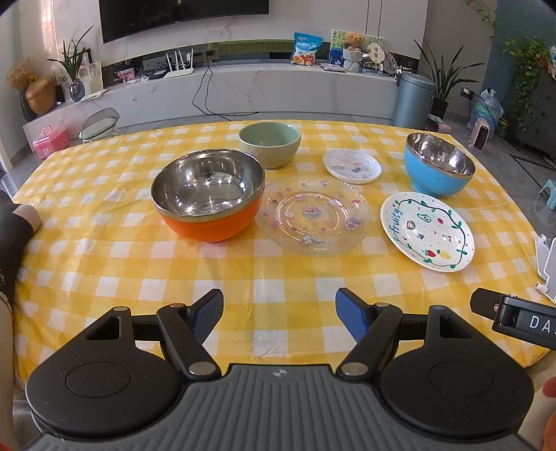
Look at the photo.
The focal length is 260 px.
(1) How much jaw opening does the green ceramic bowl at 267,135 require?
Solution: Around 8.9 cm across.
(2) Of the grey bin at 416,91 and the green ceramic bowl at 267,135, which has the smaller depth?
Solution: The green ceramic bowl is nearer.
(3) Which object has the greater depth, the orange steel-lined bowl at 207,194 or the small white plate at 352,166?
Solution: The small white plate is farther.
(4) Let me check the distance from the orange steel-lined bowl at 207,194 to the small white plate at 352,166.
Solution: Roughly 24.8 cm in a straight line.
